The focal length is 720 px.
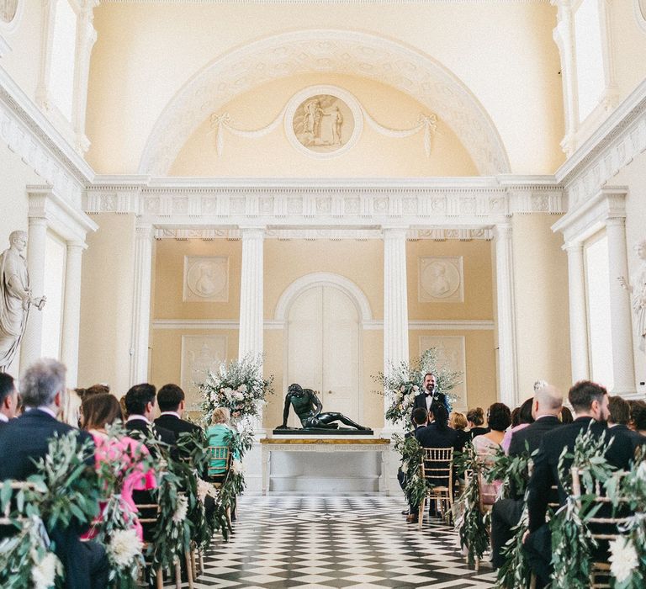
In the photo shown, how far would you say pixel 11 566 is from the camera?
10.0 ft

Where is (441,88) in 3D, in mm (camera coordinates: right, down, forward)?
(2741, -4770, 16719)

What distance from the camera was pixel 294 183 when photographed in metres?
16.1

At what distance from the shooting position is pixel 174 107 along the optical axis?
16219mm

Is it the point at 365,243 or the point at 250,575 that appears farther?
the point at 365,243

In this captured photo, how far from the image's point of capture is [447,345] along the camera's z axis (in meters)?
19.3

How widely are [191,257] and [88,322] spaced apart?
490cm

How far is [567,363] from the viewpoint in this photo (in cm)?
1523

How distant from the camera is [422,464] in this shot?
30.5ft

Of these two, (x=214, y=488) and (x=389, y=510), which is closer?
(x=214, y=488)

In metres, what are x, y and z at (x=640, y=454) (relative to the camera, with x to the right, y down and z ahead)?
(1.52, 0.77, 3.45)

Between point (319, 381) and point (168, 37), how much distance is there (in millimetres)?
9225

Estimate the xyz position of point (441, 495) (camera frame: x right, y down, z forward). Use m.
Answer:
(1.57, 2.66, 9.57)

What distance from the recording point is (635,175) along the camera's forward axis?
1177 cm

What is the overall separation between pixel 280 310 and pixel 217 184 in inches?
177

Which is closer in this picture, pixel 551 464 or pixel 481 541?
pixel 551 464

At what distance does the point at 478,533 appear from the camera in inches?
257

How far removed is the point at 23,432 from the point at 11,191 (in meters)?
9.05

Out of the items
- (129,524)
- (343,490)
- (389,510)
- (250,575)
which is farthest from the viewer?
(343,490)

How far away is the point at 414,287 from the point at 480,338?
88.7 inches

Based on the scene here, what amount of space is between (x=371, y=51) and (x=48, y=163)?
7.75 m

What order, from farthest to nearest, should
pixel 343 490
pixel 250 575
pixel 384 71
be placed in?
pixel 384 71, pixel 343 490, pixel 250 575

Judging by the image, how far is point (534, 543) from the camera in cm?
421
